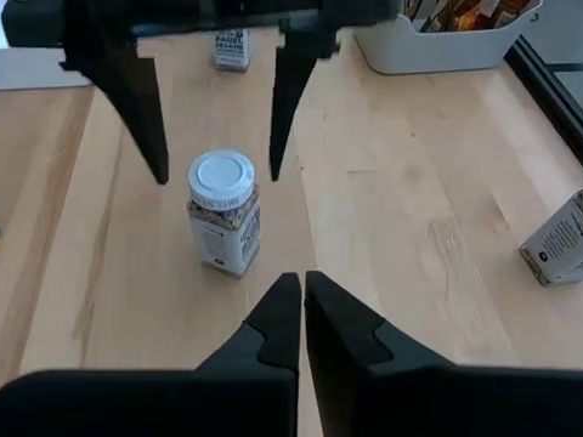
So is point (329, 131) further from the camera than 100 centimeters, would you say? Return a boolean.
False
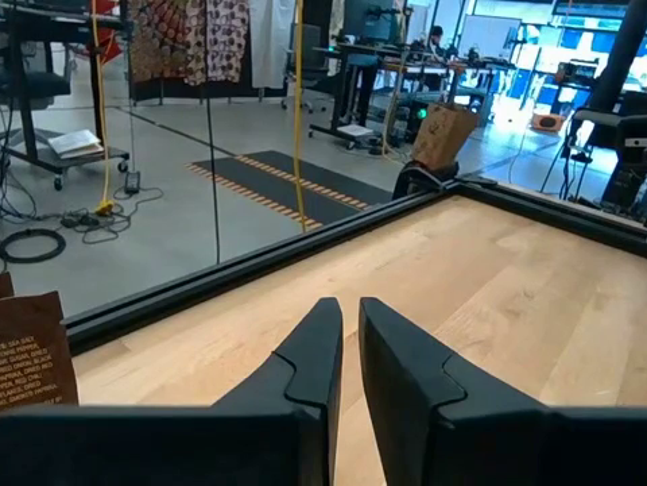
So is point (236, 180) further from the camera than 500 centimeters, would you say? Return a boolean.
False
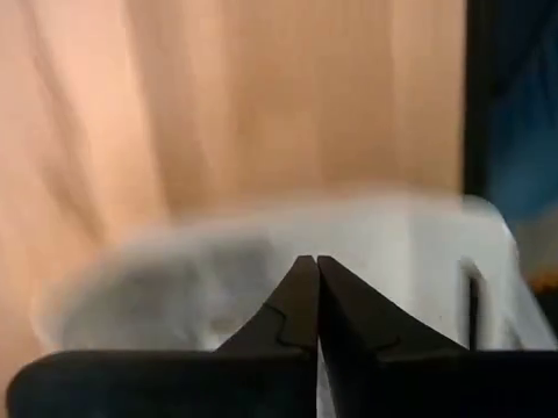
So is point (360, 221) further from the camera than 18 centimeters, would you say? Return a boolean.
True
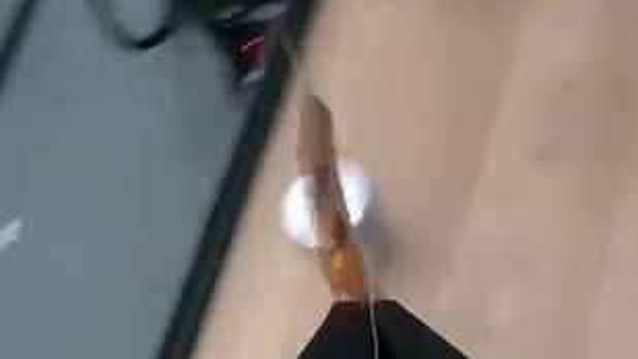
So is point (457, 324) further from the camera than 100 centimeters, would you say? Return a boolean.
False
